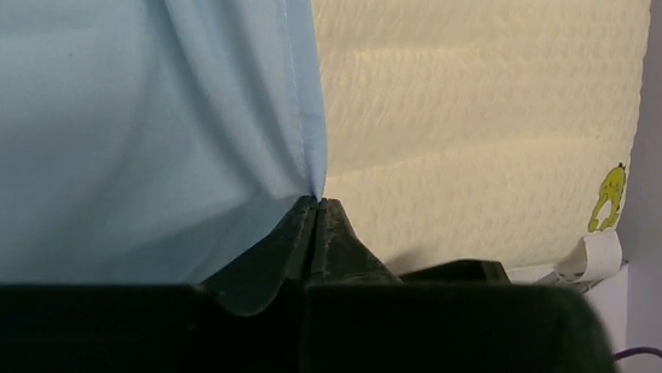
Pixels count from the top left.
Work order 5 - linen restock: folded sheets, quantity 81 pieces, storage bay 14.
1. How far must the end effector move forward until its tips are level with the white tag at (x=595, y=254)?
9.7 cm
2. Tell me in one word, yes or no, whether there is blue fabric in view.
Yes
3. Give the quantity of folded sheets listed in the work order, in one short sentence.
The work order lists 81 pieces of folded sheets.
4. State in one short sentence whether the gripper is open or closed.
The gripper is closed.
5. The white tag at (x=595, y=254) sideways from the fingers: how far?
21.2 cm right
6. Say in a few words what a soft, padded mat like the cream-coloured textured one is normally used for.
Lying on or cushioning a surface
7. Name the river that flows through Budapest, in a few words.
The Danube
